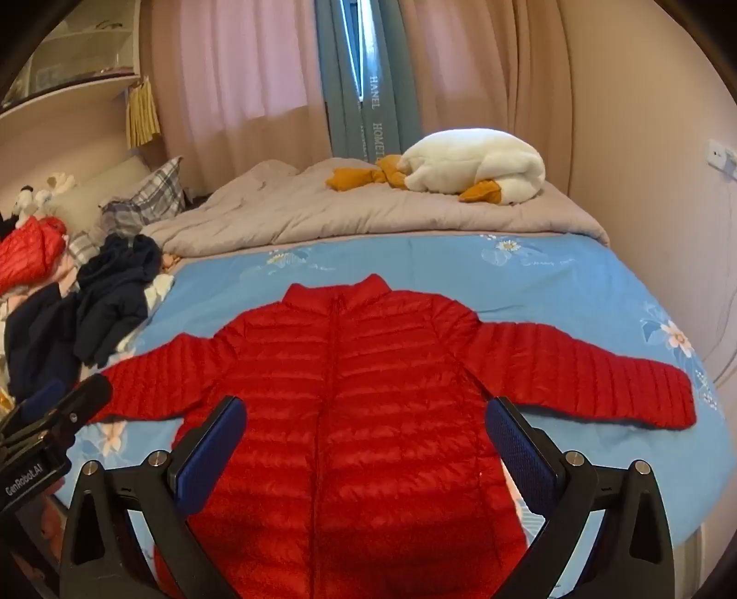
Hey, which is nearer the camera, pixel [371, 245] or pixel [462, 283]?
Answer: pixel [462, 283]
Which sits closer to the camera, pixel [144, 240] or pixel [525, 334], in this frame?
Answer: pixel [525, 334]
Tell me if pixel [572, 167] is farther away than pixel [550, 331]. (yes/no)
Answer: yes
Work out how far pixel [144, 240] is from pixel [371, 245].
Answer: 31.0 inches
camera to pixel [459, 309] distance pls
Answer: 16.5 inches
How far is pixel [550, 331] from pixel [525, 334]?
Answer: 1.8 inches
